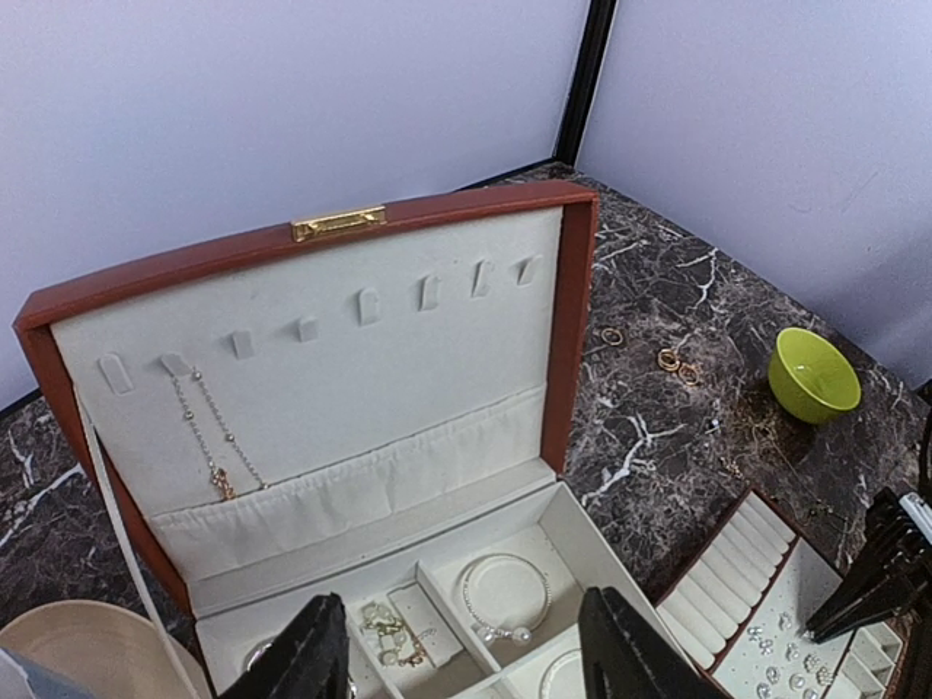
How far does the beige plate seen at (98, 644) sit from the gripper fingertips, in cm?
Approximately 28.2 centimetres.
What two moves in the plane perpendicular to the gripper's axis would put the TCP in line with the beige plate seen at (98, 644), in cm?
Left 22.1 centimetres, down 16.5 centimetres.
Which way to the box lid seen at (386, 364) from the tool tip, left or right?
Left.
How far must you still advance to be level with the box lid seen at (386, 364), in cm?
Approximately 13.3 centimetres.
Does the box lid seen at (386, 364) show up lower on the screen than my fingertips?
No.
